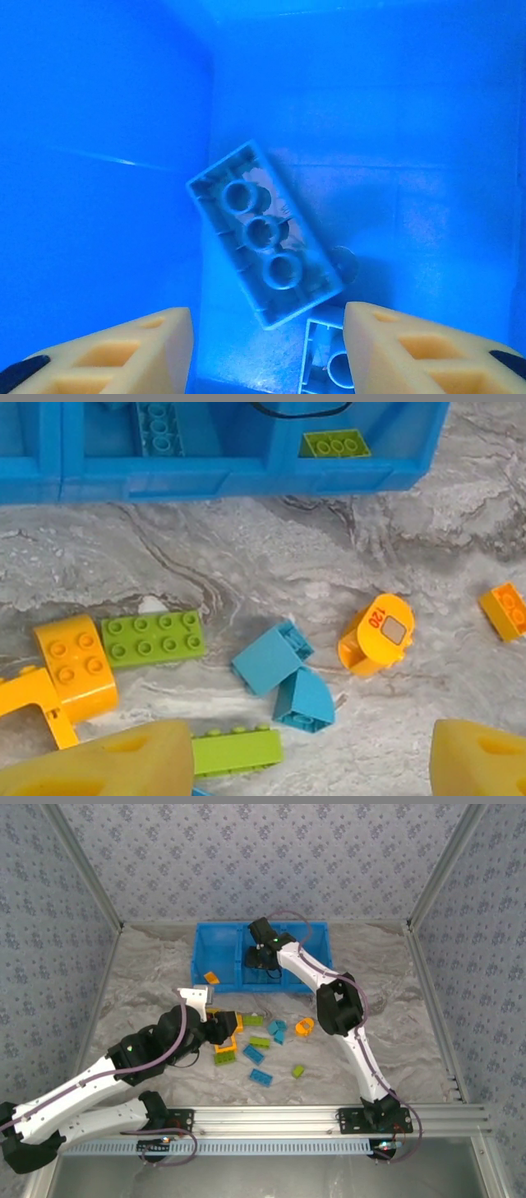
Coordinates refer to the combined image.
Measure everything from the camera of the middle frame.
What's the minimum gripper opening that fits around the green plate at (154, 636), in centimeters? Maybe 3.3cm.
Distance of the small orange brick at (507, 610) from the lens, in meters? 0.492m or so.
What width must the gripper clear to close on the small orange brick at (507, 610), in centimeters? Close to 3.8cm.
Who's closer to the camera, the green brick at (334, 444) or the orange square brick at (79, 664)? That would be the orange square brick.
